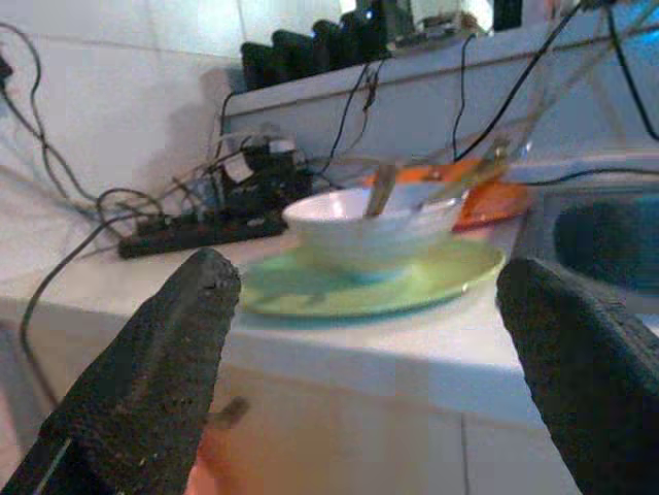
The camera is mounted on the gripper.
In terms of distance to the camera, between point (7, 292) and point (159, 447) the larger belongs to point (7, 292).
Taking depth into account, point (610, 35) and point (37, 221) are 0.839m apart.
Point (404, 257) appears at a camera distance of 0.329m.
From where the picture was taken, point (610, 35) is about 0.540m away.
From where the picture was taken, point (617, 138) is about 0.599m away.
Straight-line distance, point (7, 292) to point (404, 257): 0.497m.
